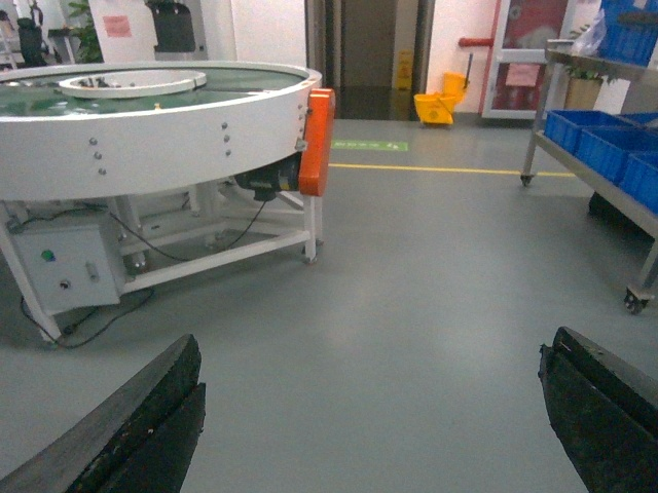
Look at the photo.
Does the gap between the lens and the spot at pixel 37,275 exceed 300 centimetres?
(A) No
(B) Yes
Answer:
A
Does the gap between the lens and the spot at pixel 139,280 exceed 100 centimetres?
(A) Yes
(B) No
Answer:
A
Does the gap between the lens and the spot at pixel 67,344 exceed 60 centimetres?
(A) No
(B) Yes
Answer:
B
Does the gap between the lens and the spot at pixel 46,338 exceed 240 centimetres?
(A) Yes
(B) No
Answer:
B
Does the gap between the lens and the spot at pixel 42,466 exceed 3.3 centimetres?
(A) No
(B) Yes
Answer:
B
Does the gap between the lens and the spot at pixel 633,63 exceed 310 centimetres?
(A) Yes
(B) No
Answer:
B
